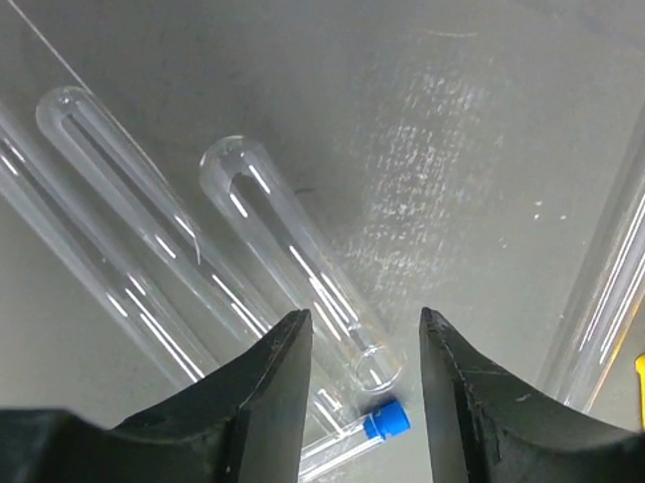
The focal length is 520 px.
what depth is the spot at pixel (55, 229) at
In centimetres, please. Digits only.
14.9

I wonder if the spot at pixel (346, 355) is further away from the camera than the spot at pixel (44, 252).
yes

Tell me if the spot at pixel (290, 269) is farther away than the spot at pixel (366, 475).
no

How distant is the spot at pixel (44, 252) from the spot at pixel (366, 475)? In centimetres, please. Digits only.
16.5

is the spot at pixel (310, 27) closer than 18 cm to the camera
yes

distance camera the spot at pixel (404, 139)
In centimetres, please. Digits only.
15.4

